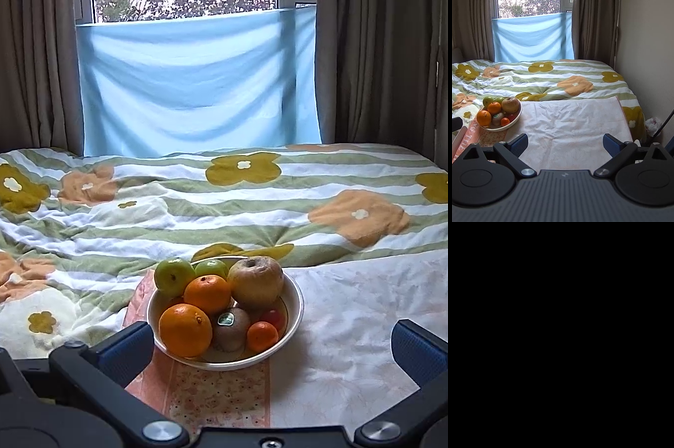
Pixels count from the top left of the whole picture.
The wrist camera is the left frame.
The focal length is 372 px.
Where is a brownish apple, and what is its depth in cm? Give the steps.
Pixel: (256, 283)
Opposite edges: (229, 283), (284, 283)
Size in pixels = 284 − 229 = 55 px
Real size ≈ 6.8 cm
Depth = focal length × real size ÷ size in pixels = 372 × 6.8 ÷ 55 = 46.0 cm
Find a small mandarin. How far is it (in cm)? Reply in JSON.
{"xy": [262, 336], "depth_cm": 40.6}
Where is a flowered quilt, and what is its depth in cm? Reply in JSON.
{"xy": [180, 203], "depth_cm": 110.4}
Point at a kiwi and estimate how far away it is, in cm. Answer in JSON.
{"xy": [231, 327], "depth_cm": 41.1}
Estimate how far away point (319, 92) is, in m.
1.543
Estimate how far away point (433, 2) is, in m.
1.231
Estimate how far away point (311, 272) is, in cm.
55.1
